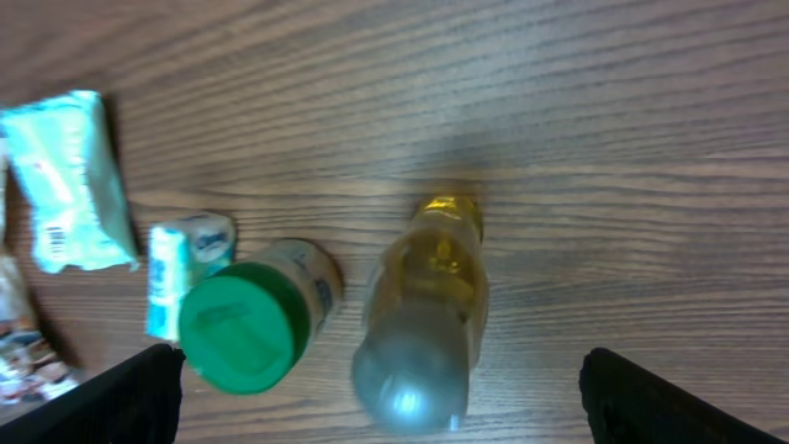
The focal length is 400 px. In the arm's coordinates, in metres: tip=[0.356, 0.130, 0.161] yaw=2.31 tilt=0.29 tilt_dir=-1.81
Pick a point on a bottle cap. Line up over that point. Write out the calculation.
Bottle cap: pixel (244, 315)
Going straight down, the gripper lands at: (394, 354)
Error right in the picture ≈ -0.089 m
Error up in the picture ≈ -0.032 m, after correcting for the viewing angle (in raw pixels, the point is above the landing spot)
Picture right, in the arm's axes = (cos(yaw), sin(yaw)) = (cos(2.31), sin(2.31)) = (-0.674, 0.739)
Picture up, in the arm's axes = (-sin(yaw), cos(yaw)) = (-0.739, -0.674)
Move = error right × picture right + error up × picture up = -0.089 × (-0.674, 0.739) + (-0.032) × (-0.739, -0.674) = (0.084, -0.044) m
New position = tip + move = (0.356, 0.130) + (0.084, -0.044) = (0.440, 0.086) m
Length of the move = √(0.084² + (-0.044)²) = 0.095 m
Lined up to begin with (within 0.02 m)? 0.095 ≥ 0.02, so no
